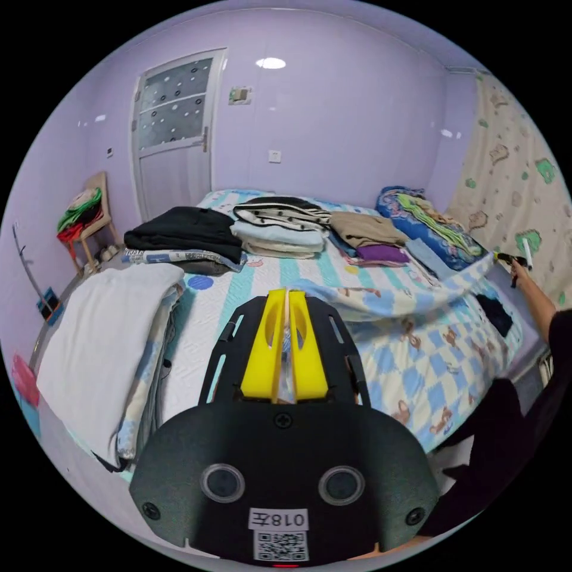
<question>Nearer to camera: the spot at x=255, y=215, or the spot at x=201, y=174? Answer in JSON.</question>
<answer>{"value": "spot at x=255, y=215"}</answer>
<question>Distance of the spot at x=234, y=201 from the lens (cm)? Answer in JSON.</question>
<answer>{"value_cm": 164}</answer>
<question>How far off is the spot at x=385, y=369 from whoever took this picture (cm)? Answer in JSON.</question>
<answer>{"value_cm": 48}</answer>
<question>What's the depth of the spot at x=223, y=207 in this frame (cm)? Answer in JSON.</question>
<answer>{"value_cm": 144}</answer>
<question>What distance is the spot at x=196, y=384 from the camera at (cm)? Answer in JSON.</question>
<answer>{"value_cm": 38}</answer>
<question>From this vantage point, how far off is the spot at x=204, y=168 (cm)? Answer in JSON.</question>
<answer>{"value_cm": 180}</answer>
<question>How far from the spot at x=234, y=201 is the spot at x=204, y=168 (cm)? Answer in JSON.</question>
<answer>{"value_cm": 93}</answer>
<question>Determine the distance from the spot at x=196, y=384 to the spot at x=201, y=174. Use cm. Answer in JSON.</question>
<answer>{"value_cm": 260}</answer>
